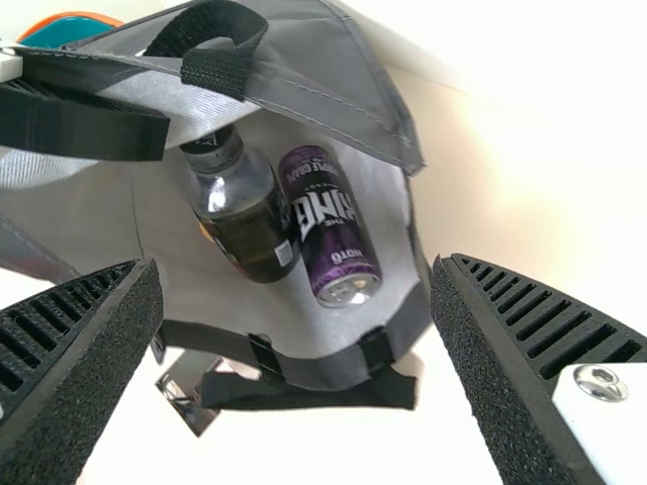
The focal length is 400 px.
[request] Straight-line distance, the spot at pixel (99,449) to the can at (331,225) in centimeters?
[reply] 29.0
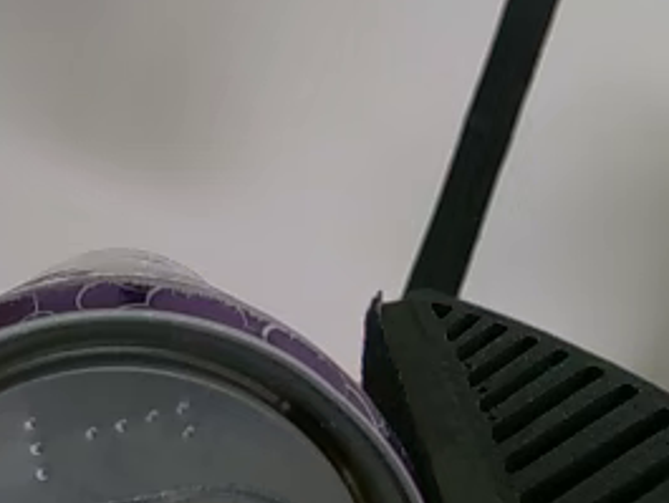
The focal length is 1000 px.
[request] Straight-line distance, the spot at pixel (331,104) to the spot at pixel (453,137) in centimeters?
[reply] 4.6
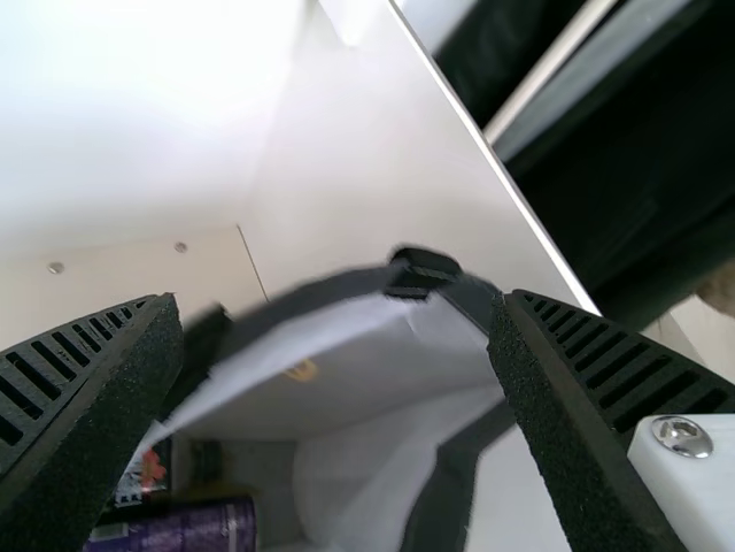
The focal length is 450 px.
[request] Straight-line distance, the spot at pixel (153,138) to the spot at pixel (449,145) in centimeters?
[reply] 31.4
